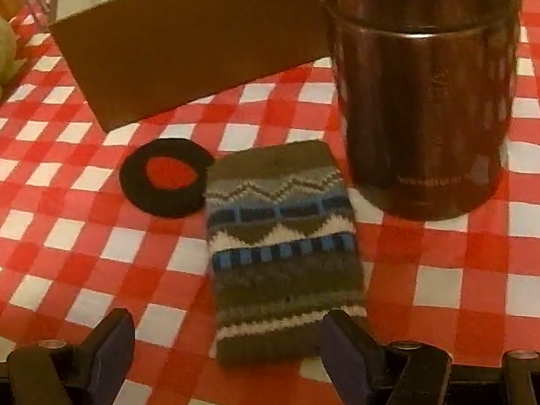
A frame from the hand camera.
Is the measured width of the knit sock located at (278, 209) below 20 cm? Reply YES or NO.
YES
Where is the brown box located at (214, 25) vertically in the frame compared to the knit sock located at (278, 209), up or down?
Up
